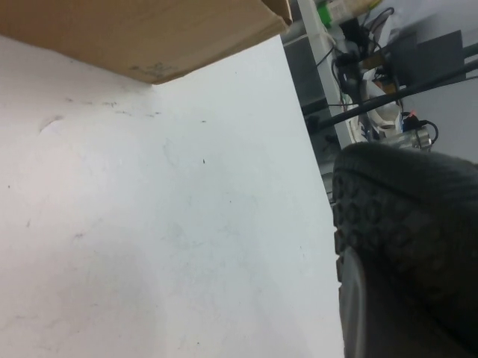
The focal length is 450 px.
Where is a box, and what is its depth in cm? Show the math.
Location: (151, 41)
Edge pixels: (25, 41), (260, 41)
Span in pixels = 260 - 25 = 235 px
True span ~ 15.4 cm
Distance = focal length * true span / span in pixels = 450 * 15.4 / 235 = 29.5 cm
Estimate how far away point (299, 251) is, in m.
0.599
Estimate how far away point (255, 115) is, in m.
0.588
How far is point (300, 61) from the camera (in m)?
1.286
